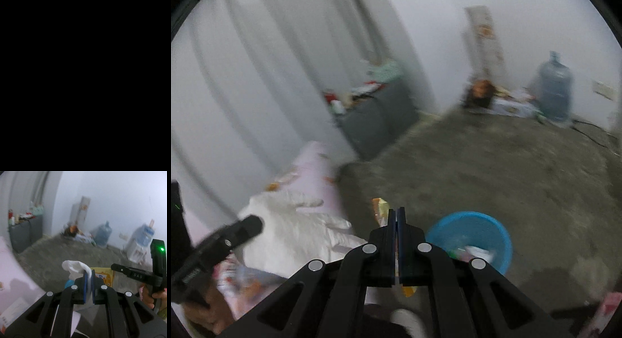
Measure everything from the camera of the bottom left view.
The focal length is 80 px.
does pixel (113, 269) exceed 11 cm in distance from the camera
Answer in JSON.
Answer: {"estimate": true}
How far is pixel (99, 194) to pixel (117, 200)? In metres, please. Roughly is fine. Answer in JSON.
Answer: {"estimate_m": 0.33}
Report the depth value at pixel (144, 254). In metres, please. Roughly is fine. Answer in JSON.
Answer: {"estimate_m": 1.20}
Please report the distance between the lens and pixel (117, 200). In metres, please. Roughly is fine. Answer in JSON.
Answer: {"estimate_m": 1.05}
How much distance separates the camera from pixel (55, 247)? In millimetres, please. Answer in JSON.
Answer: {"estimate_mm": 1158}
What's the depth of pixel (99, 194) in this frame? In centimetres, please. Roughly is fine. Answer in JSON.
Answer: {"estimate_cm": 109}
